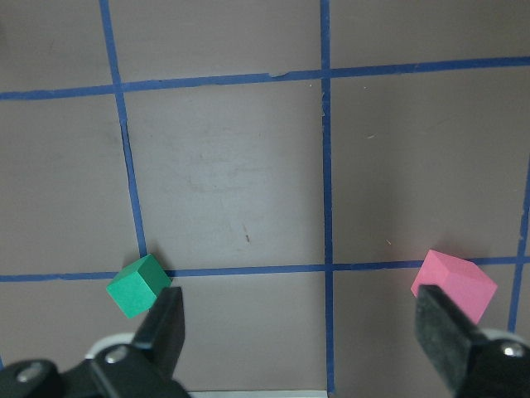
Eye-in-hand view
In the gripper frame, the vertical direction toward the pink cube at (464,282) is down.
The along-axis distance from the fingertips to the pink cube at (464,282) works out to 0.26 metres.
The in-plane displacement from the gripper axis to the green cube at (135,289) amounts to 0.18 metres left and 0.13 metres down.
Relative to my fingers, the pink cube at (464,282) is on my right.
